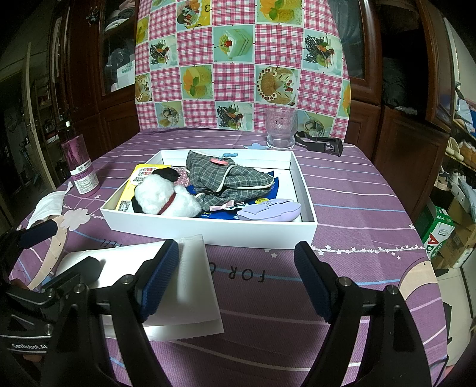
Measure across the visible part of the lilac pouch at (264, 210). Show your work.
True size ≈ 6.7 cm
Edge pixels: (240, 210), (300, 210)
Size in pixels = 300 - 240 = 60 px
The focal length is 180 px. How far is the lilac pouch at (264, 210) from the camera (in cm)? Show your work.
Depth = focal length × true size / size in pixels = 180 × 6.7 / 60 = 20.1 cm
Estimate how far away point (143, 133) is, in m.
0.663
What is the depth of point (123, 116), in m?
0.667
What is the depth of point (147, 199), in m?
0.187
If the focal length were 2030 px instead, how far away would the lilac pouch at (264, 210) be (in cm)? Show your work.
Depth = focal length × true size / size in pixels = 2030 × 6.7 / 60 = 226.7 cm
